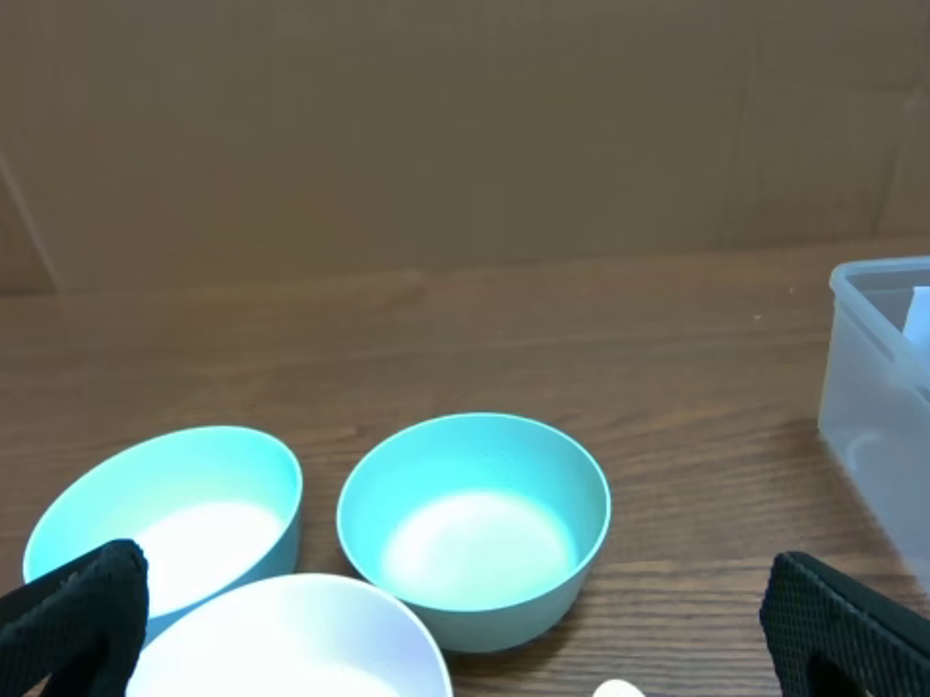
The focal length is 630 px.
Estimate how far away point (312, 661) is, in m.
0.247
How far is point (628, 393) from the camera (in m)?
0.414
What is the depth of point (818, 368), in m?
0.421
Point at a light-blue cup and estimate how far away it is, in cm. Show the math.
Position in the image: (473, 502)
Endpoints: (392, 438), (573, 602)
Apparent size = sqrt((573 - 392)**2 + (602 - 438)**2) = 244 px
Actual size ~ 11.6 cm
Depth = focal length * actual size / apparent size = 630 * 11.6 / 244 = 30.0 cm
